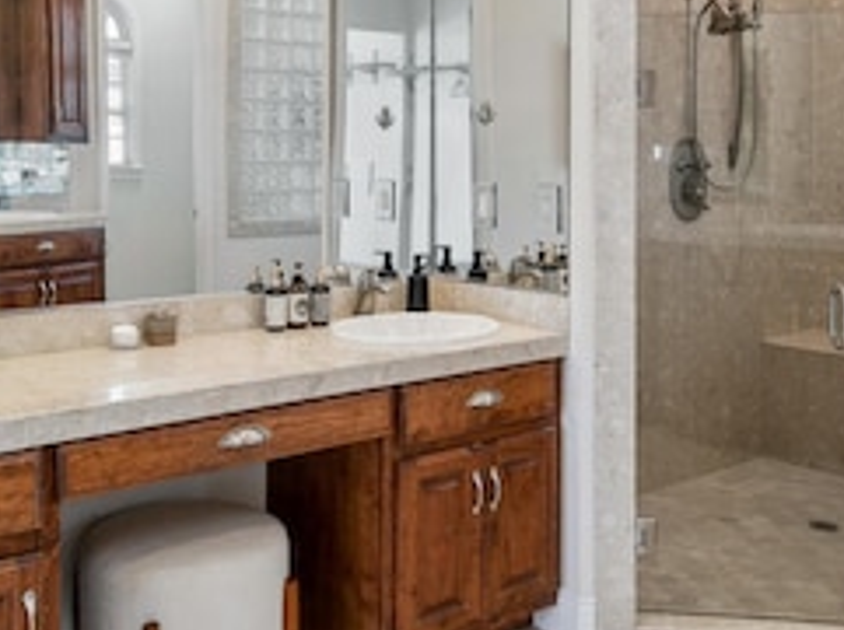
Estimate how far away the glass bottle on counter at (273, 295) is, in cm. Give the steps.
Endpoints: (274, 260), (275, 331)
Actual span ~ 20.2 cm
Span in pixels = sqrt((275 - 274)**2 + (331 - 260)**2) = 71 px
Focal length ~ 1030 px
Distance = focal length * actual span / span in pixels = 1030 * 20.2 / 71 = 293.0 cm
